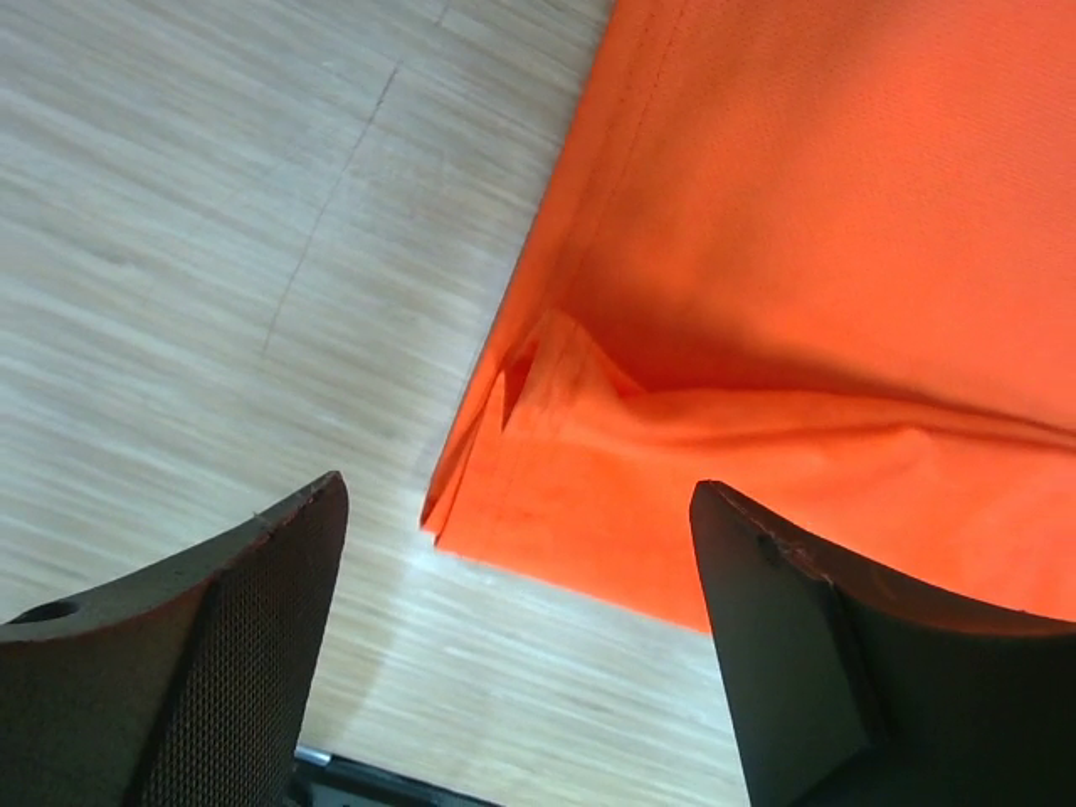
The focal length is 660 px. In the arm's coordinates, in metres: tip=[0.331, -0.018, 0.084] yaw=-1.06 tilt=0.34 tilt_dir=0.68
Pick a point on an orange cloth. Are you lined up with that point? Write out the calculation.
Orange cloth: at (794, 284)
Going straight down, the gripper lands at: (538, 361)
Offset right in the image ≈ 0.074 m
Offset up in the image ≈ 0.025 m
Image right, in the arm's axes = (cos(yaw), sin(yaw)) = (cos(-1.06), sin(-1.06)) = (0.489, -0.872)
Image up, in the arm's axes = (-sin(yaw), cos(yaw)) = (0.872, 0.489)
Move = offset right * image right + offset up * image up = 0.074 * (0.489, -0.872) + 0.025 * (0.872, 0.489) = (0.058, -0.052) m
Target = tip + move = (0.331, -0.018) + (0.058, -0.052) = (0.389, -0.070) m
Length of the move = sqrt(0.058^2 + (-0.052)^2) = 0.078 m
Lined up (within 0.02 m)? 0.078 >= 0.02, so no
